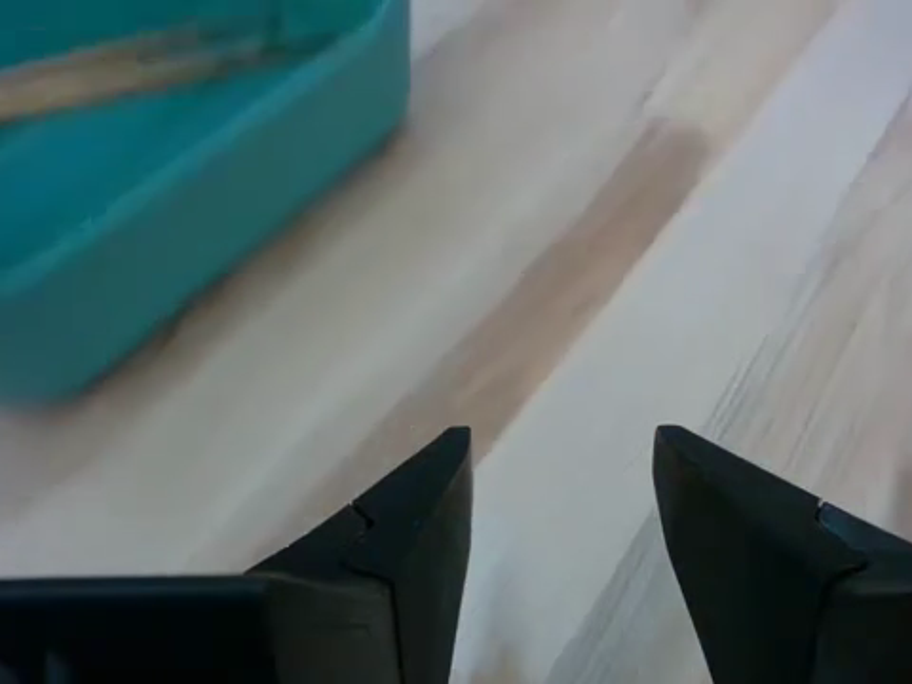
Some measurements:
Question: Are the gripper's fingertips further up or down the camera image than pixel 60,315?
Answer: The gripper's fingertips are further down in the camera image.

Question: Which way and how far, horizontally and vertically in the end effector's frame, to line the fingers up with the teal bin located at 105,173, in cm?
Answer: Shift 15.9 cm left and 3.9 cm up.

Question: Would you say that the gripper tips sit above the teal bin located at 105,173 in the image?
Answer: No.

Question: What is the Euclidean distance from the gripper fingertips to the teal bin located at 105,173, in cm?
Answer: 21.2 cm from the fingertips.

